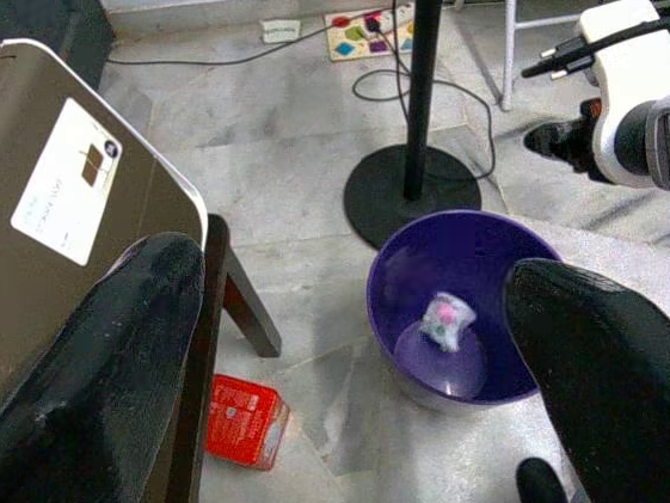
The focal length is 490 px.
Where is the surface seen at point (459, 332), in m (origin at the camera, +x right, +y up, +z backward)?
(0.218, -0.144, -0.872)

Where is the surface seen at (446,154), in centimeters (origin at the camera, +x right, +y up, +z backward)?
(24.1, 21.1, -106.5)

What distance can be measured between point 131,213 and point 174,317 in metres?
0.28

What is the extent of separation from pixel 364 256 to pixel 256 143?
1.273 feet

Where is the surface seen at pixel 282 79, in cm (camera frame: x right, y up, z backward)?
(-13.6, 43.8, -123.0)

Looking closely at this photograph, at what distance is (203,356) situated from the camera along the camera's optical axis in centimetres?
48.9

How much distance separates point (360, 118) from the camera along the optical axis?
1154 mm

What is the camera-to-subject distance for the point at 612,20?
311 millimetres

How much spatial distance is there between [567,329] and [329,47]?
4.333ft

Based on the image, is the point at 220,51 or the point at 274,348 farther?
the point at 220,51

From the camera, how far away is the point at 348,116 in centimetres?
115.9

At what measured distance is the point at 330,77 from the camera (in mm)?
1226

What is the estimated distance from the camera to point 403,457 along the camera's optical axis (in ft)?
2.67

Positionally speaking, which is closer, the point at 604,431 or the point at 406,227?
the point at 604,431

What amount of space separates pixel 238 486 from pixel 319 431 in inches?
6.18

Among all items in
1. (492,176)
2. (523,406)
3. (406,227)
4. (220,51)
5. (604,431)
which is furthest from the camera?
(220,51)

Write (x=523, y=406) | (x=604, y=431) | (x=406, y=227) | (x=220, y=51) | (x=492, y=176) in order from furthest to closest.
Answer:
(x=220, y=51) → (x=492, y=176) → (x=523, y=406) → (x=406, y=227) → (x=604, y=431)

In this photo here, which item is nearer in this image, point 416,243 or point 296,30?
point 416,243

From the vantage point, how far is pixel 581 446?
7.9cm

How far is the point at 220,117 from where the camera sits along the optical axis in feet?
3.86

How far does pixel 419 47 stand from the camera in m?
0.73

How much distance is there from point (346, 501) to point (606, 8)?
74.8 cm
